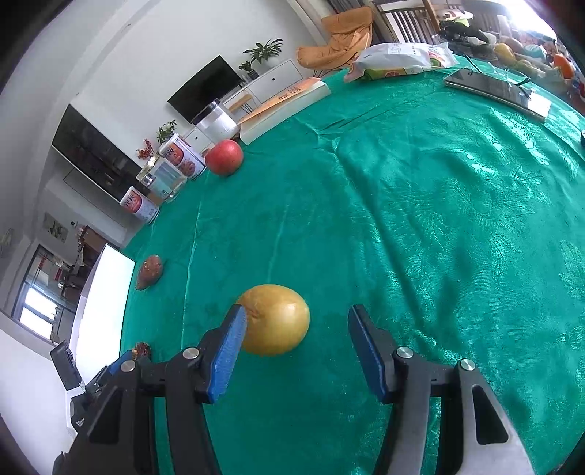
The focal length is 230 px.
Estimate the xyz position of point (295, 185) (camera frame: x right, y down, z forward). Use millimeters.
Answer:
(0, -77, 252)

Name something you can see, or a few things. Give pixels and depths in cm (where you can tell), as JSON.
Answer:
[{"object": "snack bag", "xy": [398, 58]}, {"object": "tins", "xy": [141, 205], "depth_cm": 52.2}, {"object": "cloth", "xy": [438, 219], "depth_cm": 13.9}, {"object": "sweet potato", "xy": [149, 271], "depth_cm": 31.9}, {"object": "apple", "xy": [225, 157], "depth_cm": 34.3}, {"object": "white board", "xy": [106, 292], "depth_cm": 36.7}]

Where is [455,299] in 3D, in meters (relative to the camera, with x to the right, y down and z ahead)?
(0.096, 0.029, 0.109)

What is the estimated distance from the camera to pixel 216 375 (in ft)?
0.224

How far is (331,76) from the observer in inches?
16.47

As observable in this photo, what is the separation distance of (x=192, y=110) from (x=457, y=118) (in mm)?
3006

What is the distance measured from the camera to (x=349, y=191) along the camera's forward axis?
0.659ft

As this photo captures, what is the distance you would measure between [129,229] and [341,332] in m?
4.671

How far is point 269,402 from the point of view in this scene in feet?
0.454

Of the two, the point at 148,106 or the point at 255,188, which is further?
the point at 148,106

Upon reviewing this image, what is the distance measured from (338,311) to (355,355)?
3.4 cm

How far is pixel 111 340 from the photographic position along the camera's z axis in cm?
32.2

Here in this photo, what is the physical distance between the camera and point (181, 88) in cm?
195.1

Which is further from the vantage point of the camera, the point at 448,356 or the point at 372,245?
the point at 372,245

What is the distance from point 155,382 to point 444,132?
28.9 cm

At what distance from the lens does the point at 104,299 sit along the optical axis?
35.5 centimetres

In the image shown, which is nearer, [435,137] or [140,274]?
[435,137]

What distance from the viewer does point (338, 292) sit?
157 millimetres
